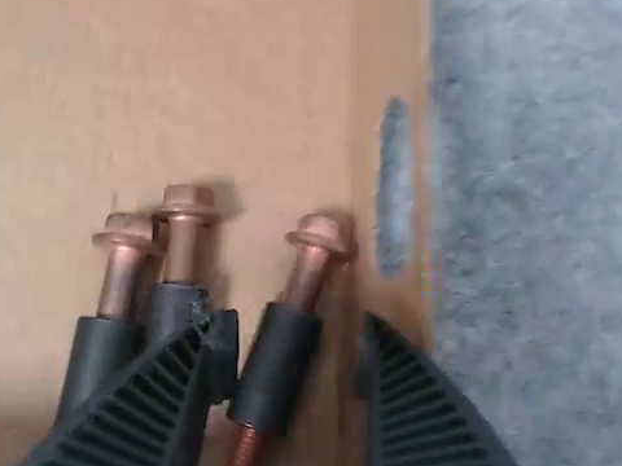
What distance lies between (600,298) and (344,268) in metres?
0.084

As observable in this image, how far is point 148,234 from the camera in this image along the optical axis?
6.40 inches

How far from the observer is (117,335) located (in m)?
0.155

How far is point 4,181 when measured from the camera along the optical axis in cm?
17.5

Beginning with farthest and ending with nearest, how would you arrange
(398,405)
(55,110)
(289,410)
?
(55,110) → (289,410) → (398,405)

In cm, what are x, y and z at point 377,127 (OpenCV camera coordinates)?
(1.9, -3.0, 16.8)

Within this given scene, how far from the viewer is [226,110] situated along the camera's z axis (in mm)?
188

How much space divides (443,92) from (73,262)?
133mm

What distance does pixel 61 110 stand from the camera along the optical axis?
0.181m

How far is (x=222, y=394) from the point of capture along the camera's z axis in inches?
4.80

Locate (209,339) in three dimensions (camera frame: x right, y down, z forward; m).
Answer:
(-0.020, 0.021, 0.116)

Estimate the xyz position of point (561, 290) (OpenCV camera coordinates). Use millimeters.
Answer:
(80, 18, 191)

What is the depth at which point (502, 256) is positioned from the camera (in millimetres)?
191

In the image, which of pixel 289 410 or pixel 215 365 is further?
pixel 289 410

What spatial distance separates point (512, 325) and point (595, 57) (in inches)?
4.05

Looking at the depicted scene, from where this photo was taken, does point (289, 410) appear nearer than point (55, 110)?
Yes

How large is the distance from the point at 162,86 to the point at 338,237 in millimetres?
76

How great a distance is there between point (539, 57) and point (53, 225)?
0.568 feet

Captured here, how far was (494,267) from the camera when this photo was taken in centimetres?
19.0

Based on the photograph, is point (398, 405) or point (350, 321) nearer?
point (398, 405)

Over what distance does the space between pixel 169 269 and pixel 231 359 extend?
56 millimetres

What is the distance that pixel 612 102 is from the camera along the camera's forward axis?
210 millimetres

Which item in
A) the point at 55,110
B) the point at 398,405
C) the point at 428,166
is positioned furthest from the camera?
the point at 55,110
